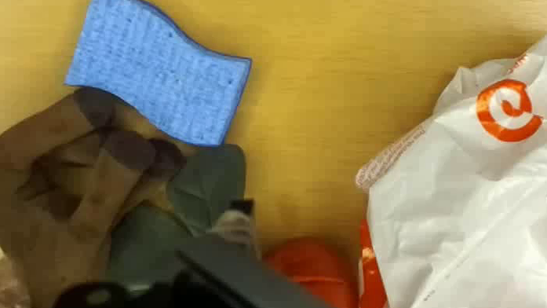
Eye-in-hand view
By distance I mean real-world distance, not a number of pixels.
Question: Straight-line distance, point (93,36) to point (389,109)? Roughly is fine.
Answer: about 20 cm

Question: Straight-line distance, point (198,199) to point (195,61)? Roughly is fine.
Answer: about 10 cm

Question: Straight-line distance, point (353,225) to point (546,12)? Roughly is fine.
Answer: about 20 cm

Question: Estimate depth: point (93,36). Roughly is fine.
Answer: about 37 cm

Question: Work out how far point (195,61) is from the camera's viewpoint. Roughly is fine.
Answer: about 38 cm

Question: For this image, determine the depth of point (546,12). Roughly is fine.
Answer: about 39 cm

